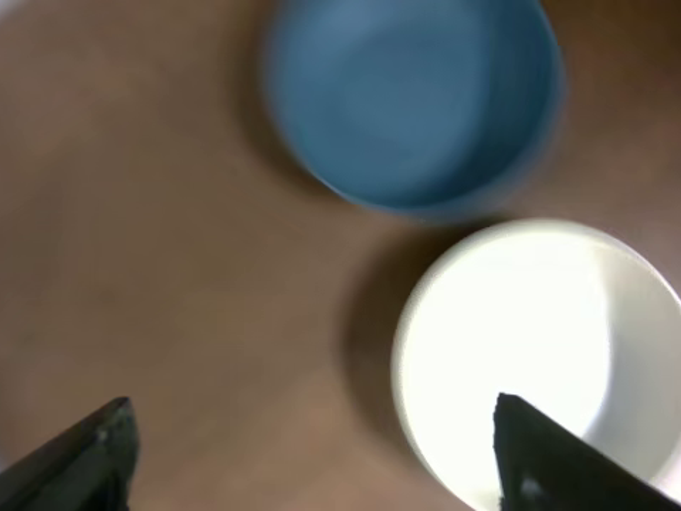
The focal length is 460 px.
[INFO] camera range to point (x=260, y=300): 37.8 centimeters
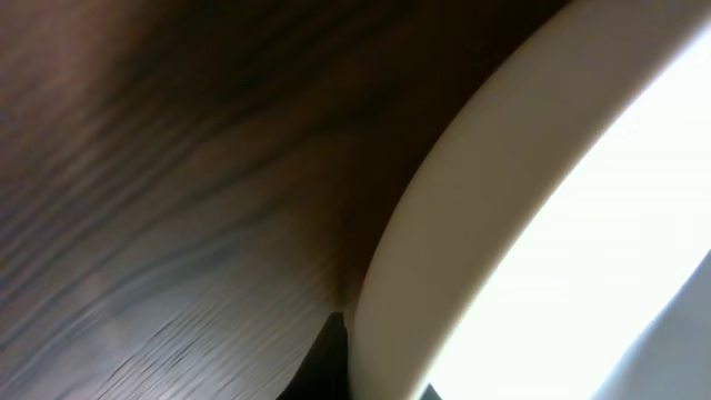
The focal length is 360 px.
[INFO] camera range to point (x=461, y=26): 7.6 centimeters
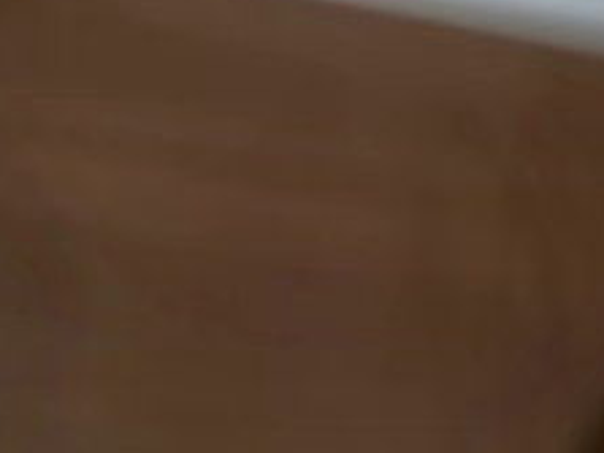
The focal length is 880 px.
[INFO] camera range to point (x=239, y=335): 38.7 centimeters
